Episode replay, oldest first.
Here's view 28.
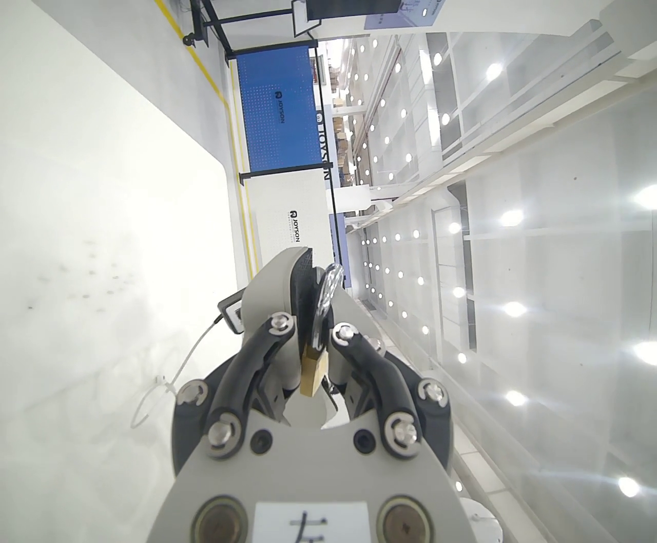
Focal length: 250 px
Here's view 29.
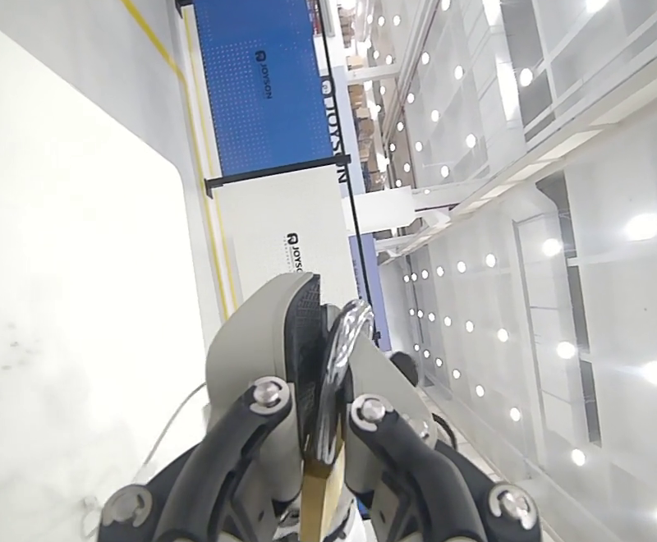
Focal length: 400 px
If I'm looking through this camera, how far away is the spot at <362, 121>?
About 850 cm.

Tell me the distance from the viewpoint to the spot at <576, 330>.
About 631 cm.

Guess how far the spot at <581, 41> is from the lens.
About 553 cm.

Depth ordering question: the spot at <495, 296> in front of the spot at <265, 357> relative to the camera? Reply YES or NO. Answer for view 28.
NO.

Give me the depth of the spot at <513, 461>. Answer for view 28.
About 578 cm.

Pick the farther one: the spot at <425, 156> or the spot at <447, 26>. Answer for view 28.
The spot at <425, 156>.

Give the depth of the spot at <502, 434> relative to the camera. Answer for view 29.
About 757 cm.

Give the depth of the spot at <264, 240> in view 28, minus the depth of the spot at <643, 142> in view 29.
-226 cm.

